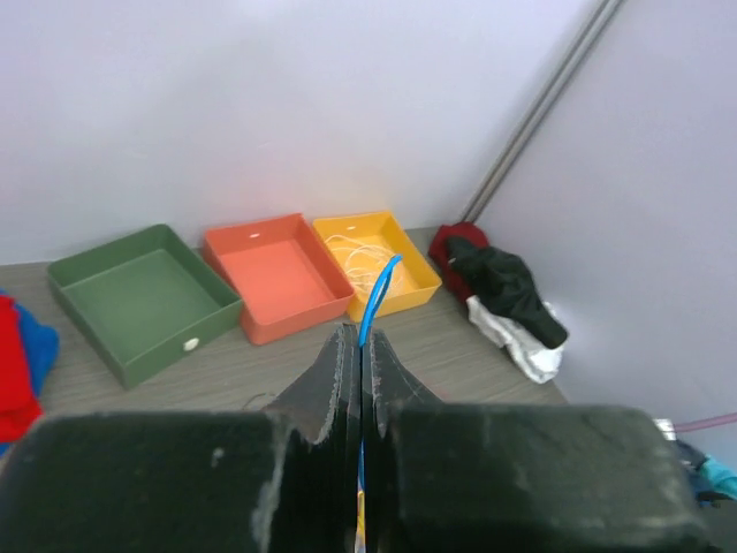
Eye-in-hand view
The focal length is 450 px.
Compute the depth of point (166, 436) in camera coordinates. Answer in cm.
About 3.2 centimetres.

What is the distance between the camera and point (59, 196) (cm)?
About 59.9 centimetres.

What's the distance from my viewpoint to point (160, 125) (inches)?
About 23.0 inches.

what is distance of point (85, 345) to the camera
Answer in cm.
About 60.5 centimetres.

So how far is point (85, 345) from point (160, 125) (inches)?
About 12.2 inches.

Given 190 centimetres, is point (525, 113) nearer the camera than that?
Yes.

